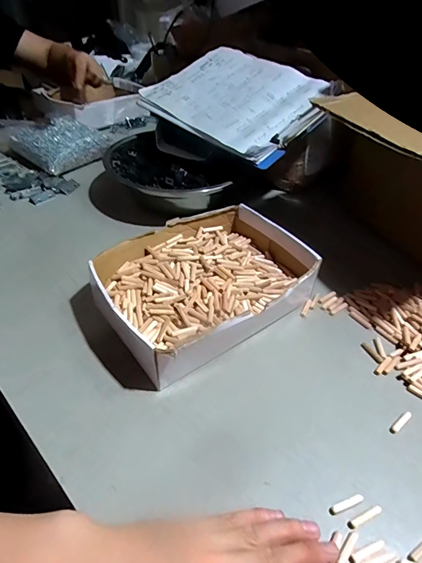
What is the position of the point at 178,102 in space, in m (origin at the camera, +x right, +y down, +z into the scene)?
(-0.056, -0.309, 0.645)

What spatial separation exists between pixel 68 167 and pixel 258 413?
57.9 centimetres

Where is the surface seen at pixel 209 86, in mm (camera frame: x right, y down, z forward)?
(-2, -349, 668)

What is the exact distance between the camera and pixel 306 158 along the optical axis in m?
0.663

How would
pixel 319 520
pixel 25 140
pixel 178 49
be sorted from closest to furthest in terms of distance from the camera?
pixel 319 520 → pixel 25 140 → pixel 178 49

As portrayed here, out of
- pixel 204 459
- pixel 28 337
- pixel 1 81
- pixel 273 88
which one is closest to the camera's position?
pixel 204 459

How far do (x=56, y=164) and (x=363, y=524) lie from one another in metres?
0.697

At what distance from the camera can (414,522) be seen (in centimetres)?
30.0

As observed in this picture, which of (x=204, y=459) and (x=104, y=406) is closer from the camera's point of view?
(x=204, y=459)

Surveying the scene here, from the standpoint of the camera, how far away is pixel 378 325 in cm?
45.2

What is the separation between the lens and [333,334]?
446 millimetres

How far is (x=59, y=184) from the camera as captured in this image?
0.675m

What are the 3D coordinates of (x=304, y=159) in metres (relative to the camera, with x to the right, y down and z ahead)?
(0.166, -0.217, 0.665)

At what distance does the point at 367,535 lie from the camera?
0.290 m

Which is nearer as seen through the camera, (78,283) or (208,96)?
(78,283)

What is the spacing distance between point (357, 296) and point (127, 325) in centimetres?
30.0

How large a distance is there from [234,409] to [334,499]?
4.45 inches

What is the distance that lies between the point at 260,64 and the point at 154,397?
1.954 feet

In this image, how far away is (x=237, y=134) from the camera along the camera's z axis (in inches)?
22.67

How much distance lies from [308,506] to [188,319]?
0.686 feet

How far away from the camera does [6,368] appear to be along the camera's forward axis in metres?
0.405

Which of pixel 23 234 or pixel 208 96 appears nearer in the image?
pixel 23 234

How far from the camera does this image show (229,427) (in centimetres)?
35.6
